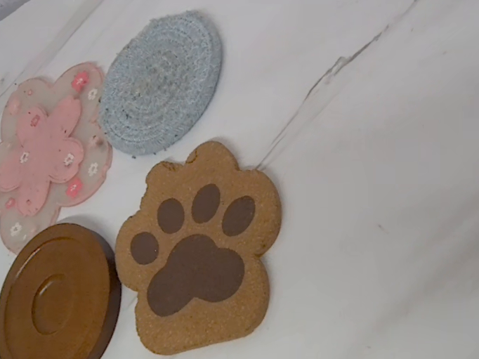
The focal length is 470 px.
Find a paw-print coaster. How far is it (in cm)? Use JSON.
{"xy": [192, 243], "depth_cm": 29.0}
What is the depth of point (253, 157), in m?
0.29
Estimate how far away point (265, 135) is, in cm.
29.3
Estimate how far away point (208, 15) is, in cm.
34.5
